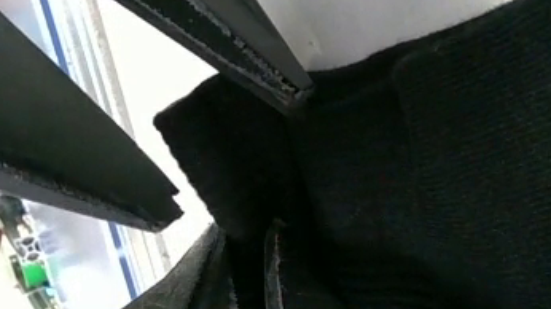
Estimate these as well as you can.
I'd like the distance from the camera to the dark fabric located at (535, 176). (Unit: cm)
9.4 cm.

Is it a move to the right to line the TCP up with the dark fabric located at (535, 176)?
Yes.

